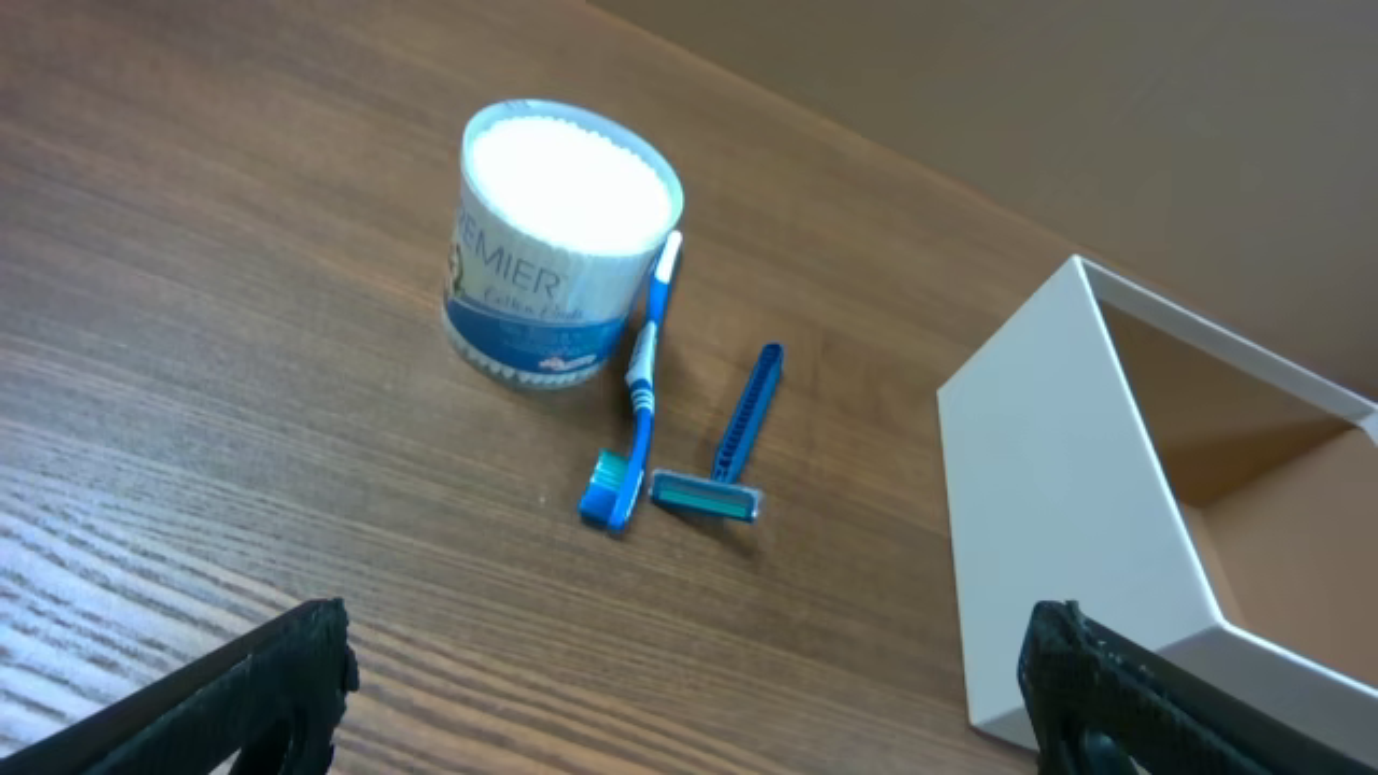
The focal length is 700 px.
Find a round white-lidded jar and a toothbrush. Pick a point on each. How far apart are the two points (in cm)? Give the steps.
Round white-lidded jar: at (571, 194), depth ≈ 24.7 cm
Toothbrush: at (614, 483), depth ≈ 25.9 cm
Offset in the image plane ≈ 10.4 cm
Depth offset = 25.9 - 24.7 = 1.2 cm
Total distance = √(offset in the image plane² + depth offset²) = √(10.4² + 1.2²) = 10.5 cm
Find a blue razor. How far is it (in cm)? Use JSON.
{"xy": [715, 496], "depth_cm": 26.8}
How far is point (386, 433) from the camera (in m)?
0.246
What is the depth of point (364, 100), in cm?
36.0
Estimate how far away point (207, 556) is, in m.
0.200
